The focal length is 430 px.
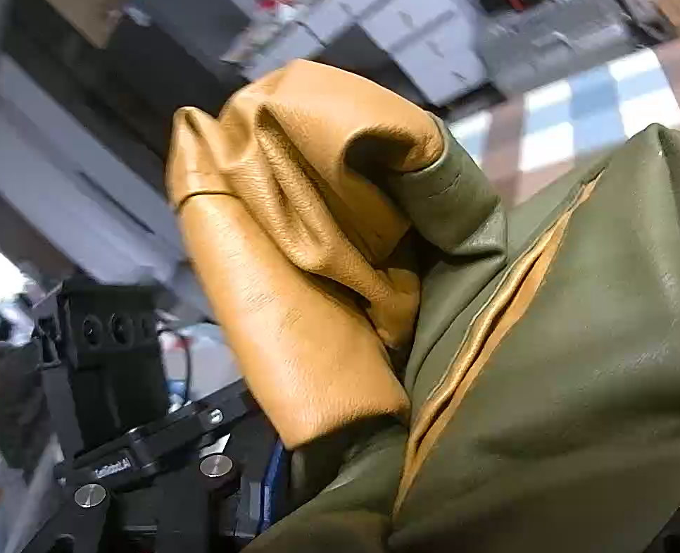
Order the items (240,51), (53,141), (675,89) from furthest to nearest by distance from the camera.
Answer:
(53,141), (240,51), (675,89)

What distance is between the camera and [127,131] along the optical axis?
230.3 cm

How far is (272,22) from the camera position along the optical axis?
5.048ft

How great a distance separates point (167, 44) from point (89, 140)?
1208mm

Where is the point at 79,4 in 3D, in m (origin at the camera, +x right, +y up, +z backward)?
(-1.436, 1.436, -1.692)

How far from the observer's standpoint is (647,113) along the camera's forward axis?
12.49 inches

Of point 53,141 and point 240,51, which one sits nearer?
point 240,51

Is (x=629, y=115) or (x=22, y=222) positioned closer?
(x=629, y=115)

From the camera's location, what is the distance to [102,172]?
2.648 m

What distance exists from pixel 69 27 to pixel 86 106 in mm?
574

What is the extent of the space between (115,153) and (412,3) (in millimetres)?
2112

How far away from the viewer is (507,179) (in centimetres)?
41.4

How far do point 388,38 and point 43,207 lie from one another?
2.698m

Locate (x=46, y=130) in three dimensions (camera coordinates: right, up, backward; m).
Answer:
(-2.082, 0.996, -2.427)

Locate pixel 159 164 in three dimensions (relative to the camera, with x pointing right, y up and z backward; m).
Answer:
(-1.125, 0.682, -2.476)

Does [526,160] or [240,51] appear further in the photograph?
[240,51]

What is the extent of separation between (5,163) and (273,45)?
2380mm

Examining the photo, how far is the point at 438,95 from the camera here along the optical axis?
149.0 centimetres

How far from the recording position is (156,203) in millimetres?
2757

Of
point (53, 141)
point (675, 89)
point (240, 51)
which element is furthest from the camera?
point (53, 141)

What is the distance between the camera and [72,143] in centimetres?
247.8

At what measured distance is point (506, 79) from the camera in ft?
3.676

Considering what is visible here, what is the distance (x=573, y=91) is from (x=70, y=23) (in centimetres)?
240.6
